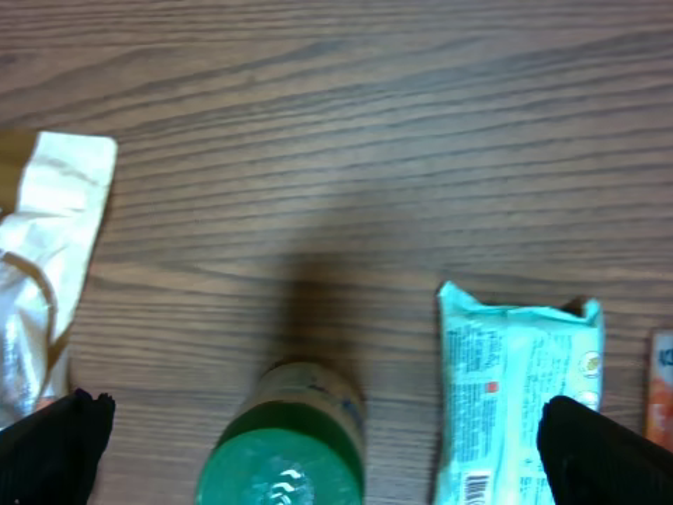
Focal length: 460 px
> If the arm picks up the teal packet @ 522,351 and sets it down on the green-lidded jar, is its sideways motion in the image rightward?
no
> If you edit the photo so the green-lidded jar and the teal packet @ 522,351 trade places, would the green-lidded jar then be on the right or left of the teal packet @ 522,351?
right
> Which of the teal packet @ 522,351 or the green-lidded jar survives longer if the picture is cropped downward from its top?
the green-lidded jar
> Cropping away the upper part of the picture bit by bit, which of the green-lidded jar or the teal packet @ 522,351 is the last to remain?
the green-lidded jar
